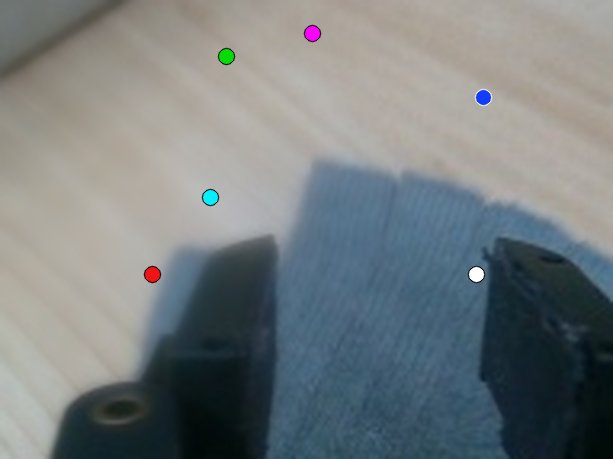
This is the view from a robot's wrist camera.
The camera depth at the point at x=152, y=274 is 18.6 centimeters.
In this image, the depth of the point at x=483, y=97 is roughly 22.1 centimeters.
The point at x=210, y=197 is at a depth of 20.1 centimeters.
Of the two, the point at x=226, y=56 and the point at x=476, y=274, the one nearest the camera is the point at x=476, y=274.
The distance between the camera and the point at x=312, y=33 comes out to 24.3 centimeters.
